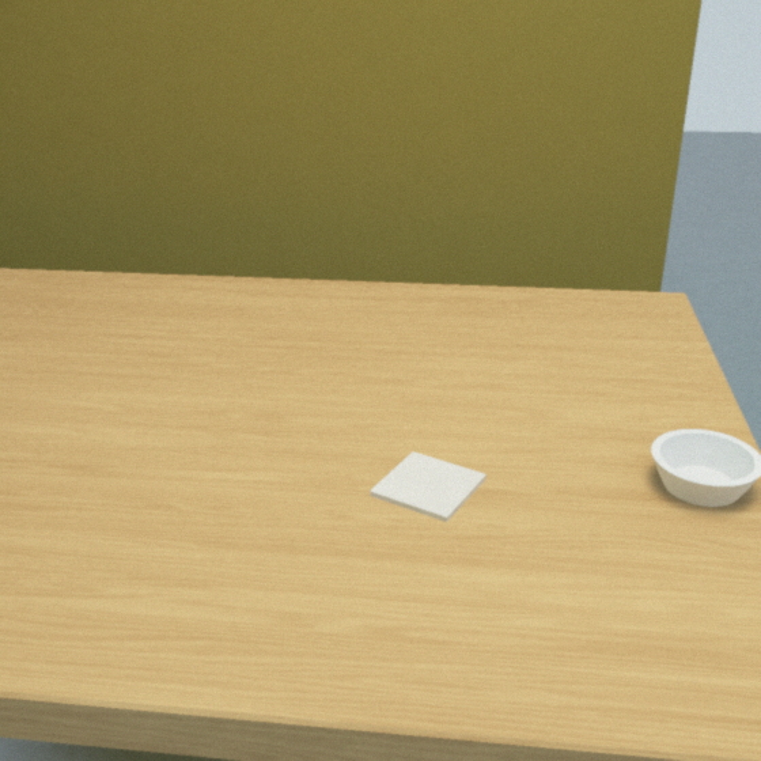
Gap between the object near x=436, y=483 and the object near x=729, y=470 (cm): 10.0
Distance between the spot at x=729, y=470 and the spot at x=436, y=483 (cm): 18.0
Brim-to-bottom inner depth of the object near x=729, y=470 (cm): 1.8
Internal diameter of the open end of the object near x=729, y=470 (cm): 5.4
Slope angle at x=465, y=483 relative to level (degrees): 1
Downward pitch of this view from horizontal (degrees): 27
